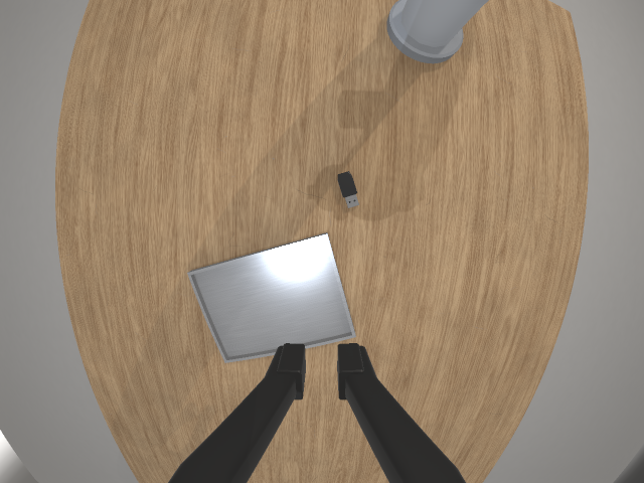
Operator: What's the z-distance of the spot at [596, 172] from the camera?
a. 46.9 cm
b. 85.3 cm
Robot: b
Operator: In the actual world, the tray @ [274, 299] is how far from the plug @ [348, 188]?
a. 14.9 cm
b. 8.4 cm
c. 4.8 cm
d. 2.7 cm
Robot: a
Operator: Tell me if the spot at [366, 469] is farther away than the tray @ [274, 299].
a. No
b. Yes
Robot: b
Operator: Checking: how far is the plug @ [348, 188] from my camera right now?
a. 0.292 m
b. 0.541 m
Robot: a
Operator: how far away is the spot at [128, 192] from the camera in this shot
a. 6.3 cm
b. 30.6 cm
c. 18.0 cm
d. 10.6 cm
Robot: b
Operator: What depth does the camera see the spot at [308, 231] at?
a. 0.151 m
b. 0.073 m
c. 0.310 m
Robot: c
